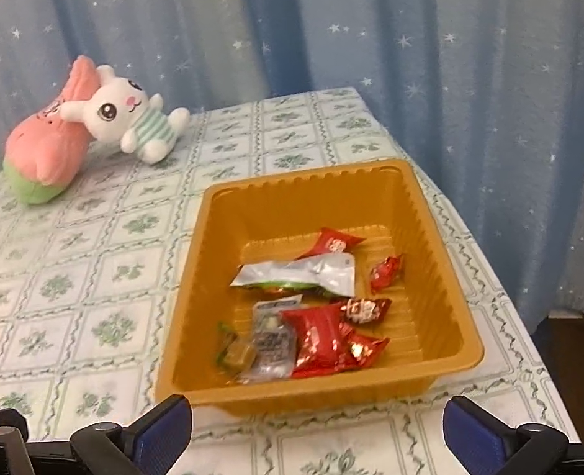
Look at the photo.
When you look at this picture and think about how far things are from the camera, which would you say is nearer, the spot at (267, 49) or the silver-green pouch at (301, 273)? silver-green pouch at (301, 273)
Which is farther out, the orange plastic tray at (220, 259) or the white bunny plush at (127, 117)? white bunny plush
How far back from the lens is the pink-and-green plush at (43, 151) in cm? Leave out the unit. 62.0
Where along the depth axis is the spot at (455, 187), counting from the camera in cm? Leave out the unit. 99.9
